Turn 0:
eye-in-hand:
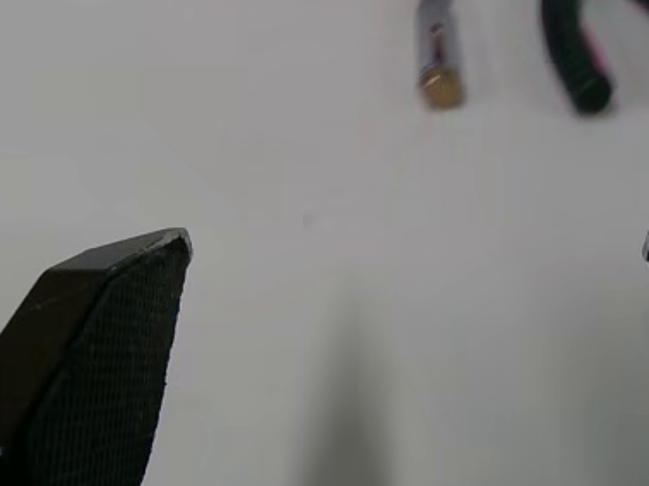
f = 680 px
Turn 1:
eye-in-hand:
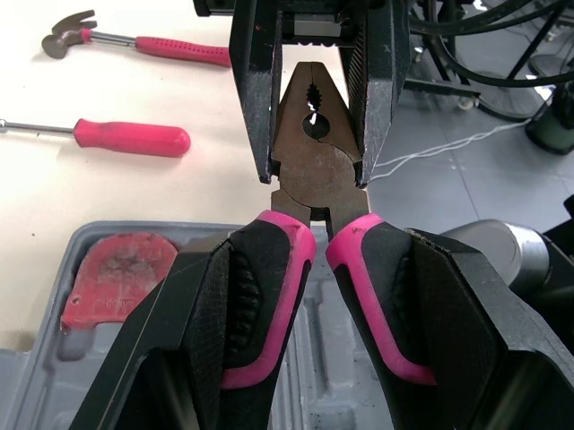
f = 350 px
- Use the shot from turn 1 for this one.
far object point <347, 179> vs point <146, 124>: point <146, 124>
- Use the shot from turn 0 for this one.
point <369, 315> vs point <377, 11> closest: point <369, 315>
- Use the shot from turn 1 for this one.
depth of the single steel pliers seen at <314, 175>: 9.8 centimetres
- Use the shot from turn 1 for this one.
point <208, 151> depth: 29.9 centimetres
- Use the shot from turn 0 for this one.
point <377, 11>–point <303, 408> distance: 15.5 centimetres
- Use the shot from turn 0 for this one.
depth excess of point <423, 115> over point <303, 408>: 5.9 centimetres
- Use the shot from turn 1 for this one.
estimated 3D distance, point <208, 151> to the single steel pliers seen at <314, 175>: 21.8 centimetres
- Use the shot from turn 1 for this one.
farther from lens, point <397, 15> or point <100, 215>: point <100, 215>
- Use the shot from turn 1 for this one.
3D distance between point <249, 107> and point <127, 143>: 21.0 centimetres
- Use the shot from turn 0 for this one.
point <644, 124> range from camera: 20.1 centimetres
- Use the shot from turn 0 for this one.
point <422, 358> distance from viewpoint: 15.6 centimetres
